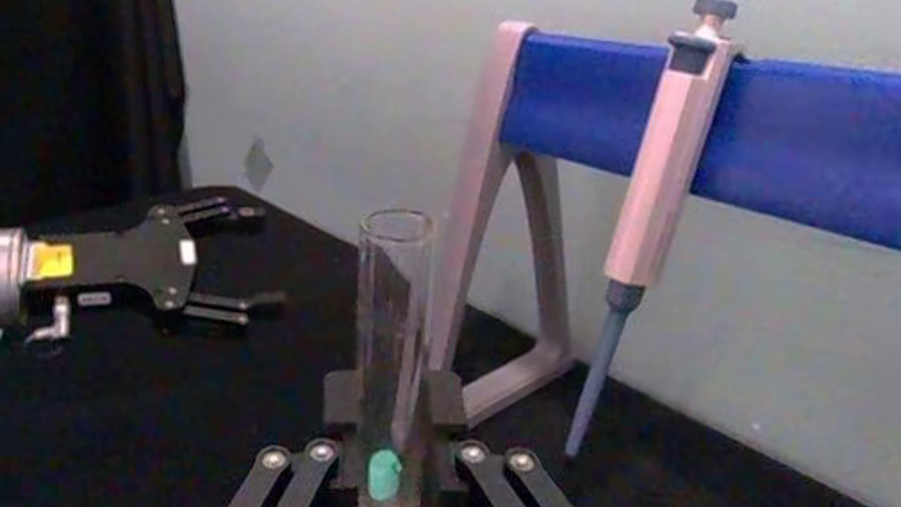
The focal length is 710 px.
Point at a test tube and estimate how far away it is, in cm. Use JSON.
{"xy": [396, 263], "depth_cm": 13.1}
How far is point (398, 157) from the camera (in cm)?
70.4
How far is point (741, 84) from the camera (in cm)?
32.3
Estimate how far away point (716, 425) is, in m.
0.49
